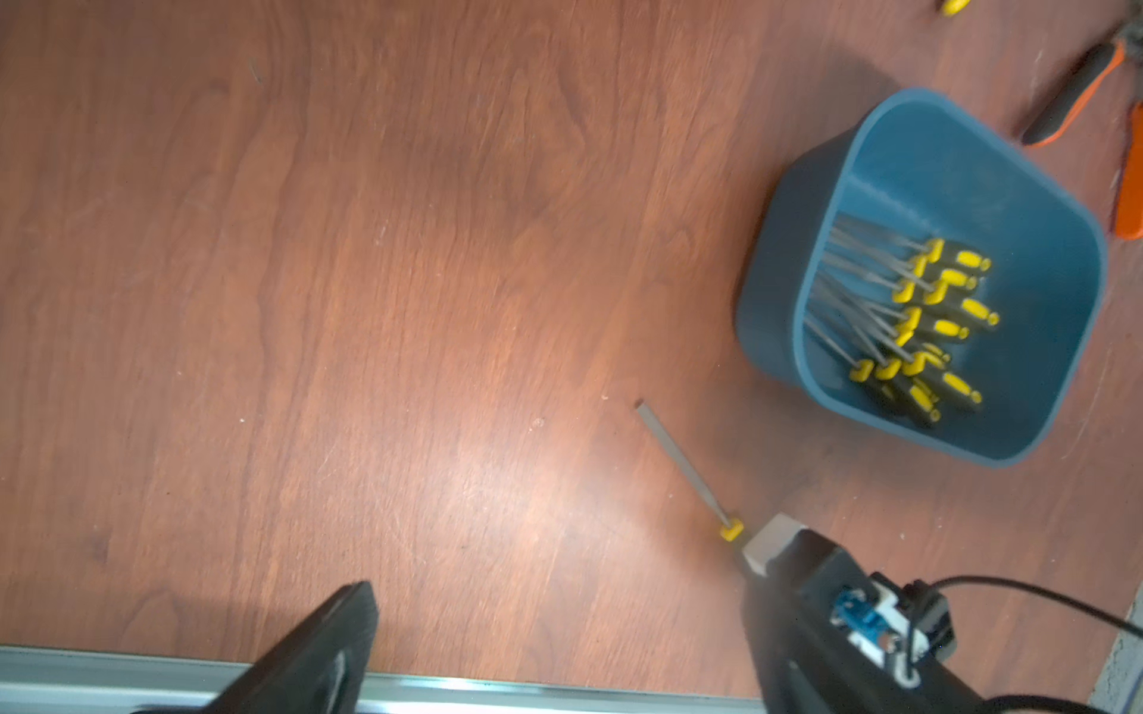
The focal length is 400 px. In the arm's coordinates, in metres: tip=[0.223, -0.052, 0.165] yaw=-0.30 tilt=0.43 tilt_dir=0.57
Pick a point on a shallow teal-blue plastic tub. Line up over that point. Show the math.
Shallow teal-blue plastic tub: pixel (923, 172)
Where the gripper would land: (490, 418)
Error right in the picture ≈ 0.286 m
Error up in the picture ≈ 0.144 m
Picture right, in the arm's axes = (cos(yaw), sin(yaw)) = (cos(-0.30), sin(-0.30)) = (0.955, -0.296)
Picture up, in the arm's axes = (-sin(yaw), cos(yaw)) = (0.296, 0.955)
Move = error right · picture right + error up · picture up = 0.286 · (0.955, -0.296) + 0.144 · (0.296, 0.955) = (0.316, 0.053) m
New position = tip + move = (0.223, -0.052) + (0.316, 0.053) = (0.539, 0.001) m
Length of the move = √(0.316² + 0.053²) = 0.320 m
Lined up already (within 0.02 m)? 0.320 ≥ 0.02, so no
